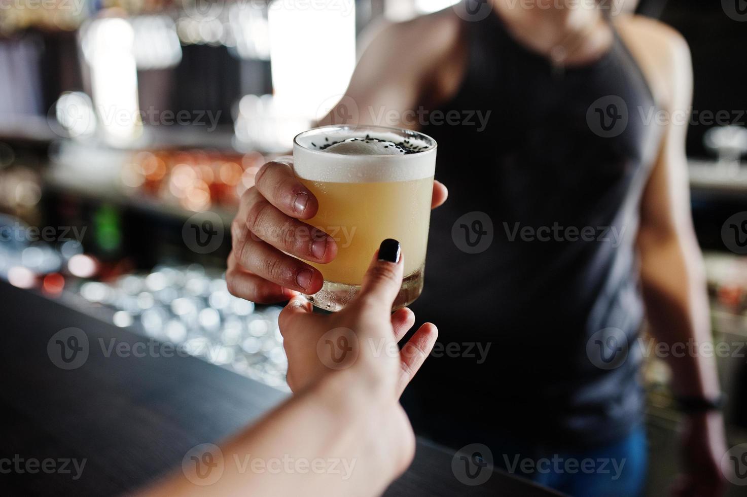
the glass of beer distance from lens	0.426 m
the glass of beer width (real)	0.069 m
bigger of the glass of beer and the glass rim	the glass of beer
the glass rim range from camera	0.501 m
